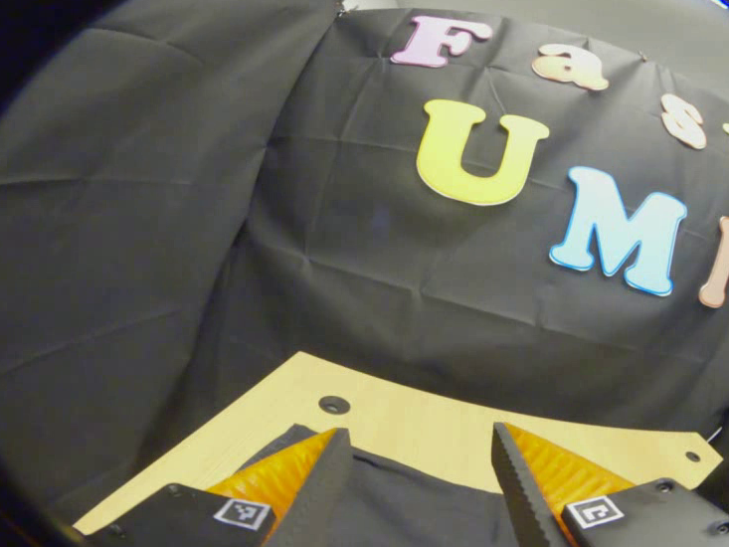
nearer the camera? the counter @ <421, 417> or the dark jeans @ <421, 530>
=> dark jeans
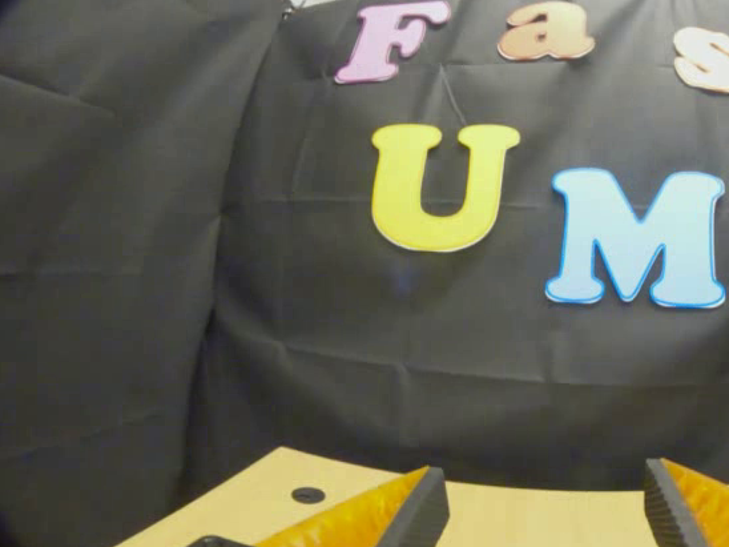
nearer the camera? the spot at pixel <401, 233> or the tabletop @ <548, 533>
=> tabletop @ <548, 533>
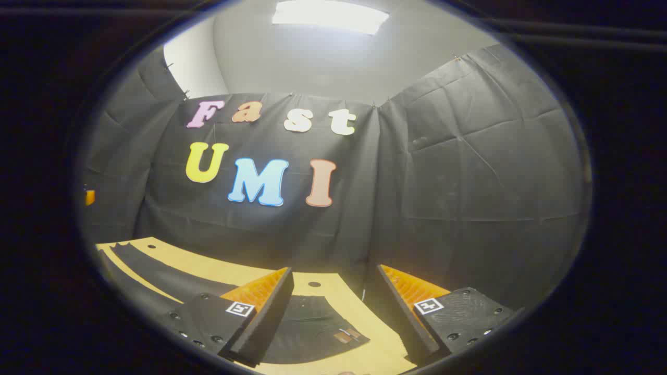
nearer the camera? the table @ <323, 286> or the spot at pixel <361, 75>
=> table @ <323, 286>
